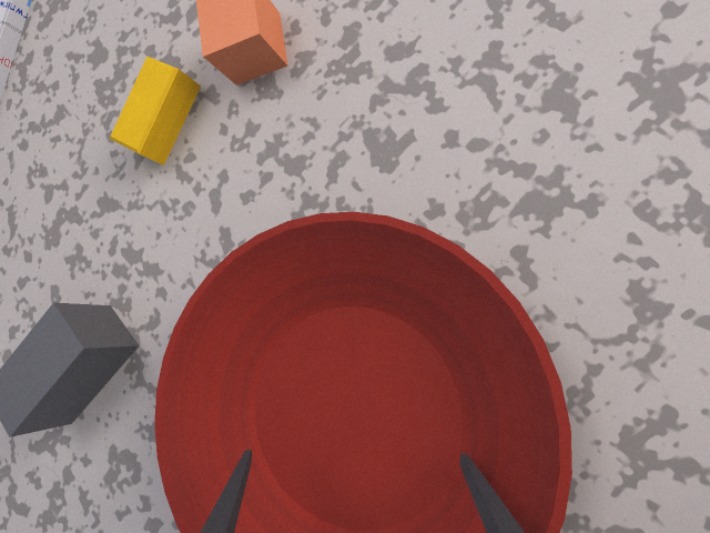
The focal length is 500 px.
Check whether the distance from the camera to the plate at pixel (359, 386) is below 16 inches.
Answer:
Yes
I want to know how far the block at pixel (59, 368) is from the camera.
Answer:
The block at pixel (59, 368) sits about 192 millimeters away.
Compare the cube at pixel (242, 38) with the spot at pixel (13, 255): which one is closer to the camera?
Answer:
Going with the cube at pixel (242, 38).
